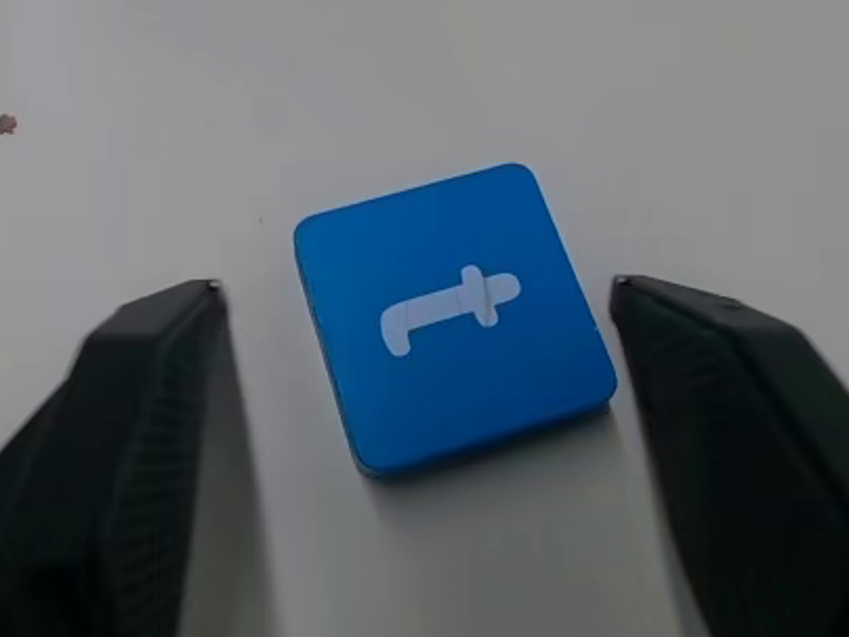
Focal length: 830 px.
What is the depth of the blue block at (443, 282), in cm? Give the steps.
Physical size: about 3.2 cm
Opposite edges: (415, 189), (492, 442)
Apparent size = sqrt((492 - 415)^2 + (442 - 189)^2) = 264 px
Distance from the camera = focal length * physical size / apparent size = 830 * 3.2 / 264 = 10.1 cm
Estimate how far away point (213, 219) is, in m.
0.11
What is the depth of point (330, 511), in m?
0.10
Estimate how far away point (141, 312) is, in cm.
9.2
